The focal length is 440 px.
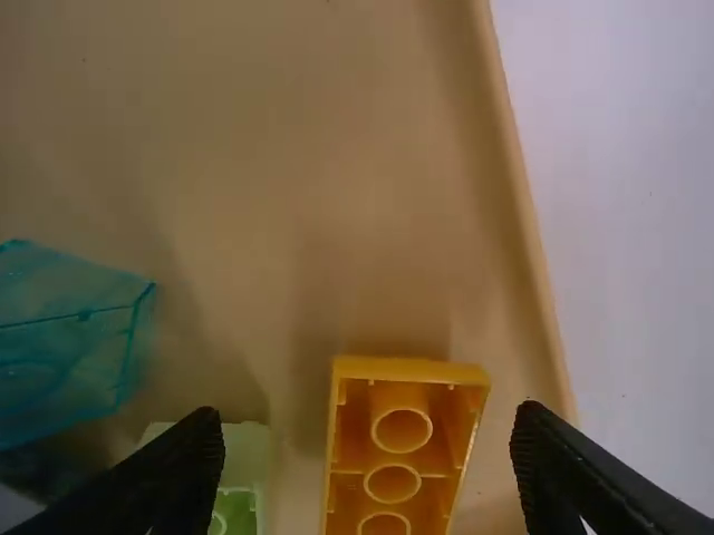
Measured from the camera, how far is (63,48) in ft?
0.27

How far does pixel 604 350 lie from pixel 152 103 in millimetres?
122

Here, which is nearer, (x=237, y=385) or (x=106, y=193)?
(x=106, y=193)

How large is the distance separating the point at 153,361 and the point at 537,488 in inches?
3.68

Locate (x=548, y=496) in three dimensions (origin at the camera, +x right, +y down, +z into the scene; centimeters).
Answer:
(3.4, 4.2, 8.1)

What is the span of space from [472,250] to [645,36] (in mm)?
53

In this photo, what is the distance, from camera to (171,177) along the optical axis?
0.09 meters

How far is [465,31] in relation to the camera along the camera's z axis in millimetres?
82

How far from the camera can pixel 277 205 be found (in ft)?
0.31

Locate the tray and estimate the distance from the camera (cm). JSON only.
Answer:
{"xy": [358, 200], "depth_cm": 9.5}

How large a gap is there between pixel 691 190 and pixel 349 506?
108 millimetres

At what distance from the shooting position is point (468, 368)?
0.295 ft

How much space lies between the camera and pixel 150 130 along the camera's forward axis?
0.09m

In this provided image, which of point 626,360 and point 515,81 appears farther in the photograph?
point 626,360

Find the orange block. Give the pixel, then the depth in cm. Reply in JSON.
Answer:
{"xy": [396, 474], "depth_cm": 10.1}

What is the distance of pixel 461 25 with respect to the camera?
0.266 feet

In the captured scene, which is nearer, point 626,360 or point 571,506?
point 571,506

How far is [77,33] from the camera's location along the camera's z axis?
81 millimetres

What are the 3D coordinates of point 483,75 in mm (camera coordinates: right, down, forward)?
(23, -39, 85)
